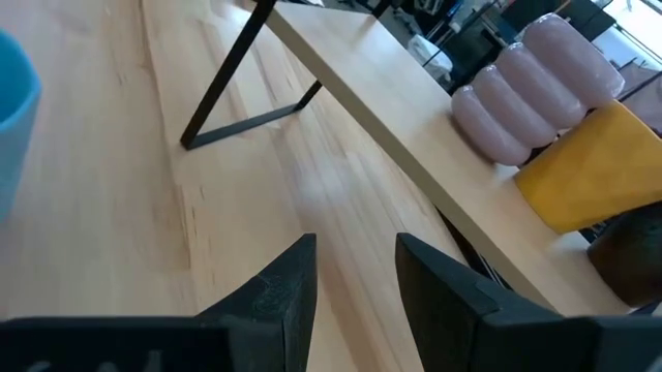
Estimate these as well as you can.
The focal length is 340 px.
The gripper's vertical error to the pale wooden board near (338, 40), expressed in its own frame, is 7 cm up.
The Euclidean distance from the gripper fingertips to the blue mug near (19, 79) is 17 cm.
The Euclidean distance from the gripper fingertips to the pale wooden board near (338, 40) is 19 cm.
